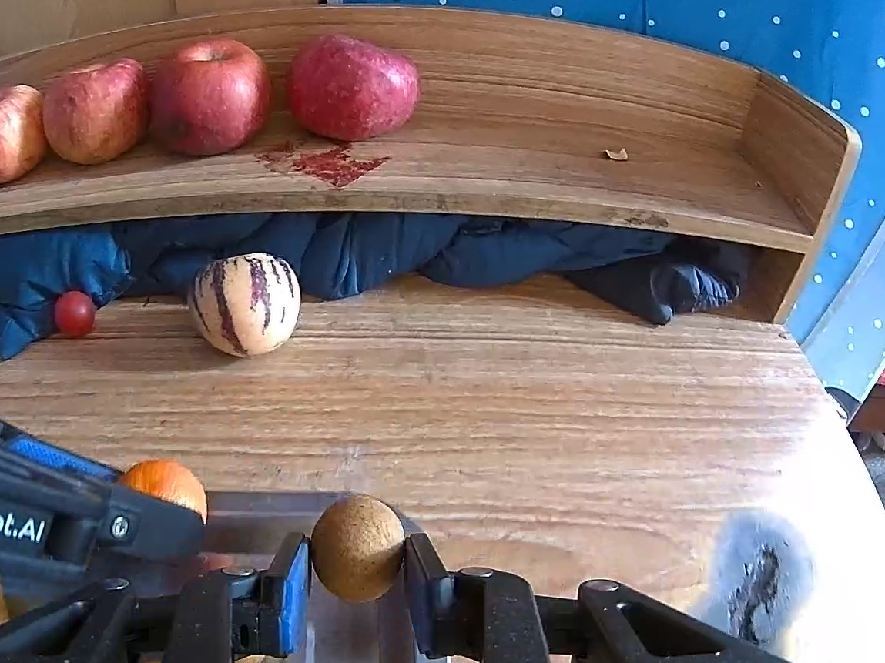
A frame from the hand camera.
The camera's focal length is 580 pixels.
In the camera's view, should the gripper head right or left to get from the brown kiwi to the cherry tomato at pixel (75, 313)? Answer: left
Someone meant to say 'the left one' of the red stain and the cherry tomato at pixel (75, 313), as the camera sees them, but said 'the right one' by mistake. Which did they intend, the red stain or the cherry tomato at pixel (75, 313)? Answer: the cherry tomato
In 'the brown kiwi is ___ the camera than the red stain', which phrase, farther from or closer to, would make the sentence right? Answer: closer to
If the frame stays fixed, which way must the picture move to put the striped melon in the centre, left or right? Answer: right
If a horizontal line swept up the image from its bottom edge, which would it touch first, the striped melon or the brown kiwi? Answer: the brown kiwi
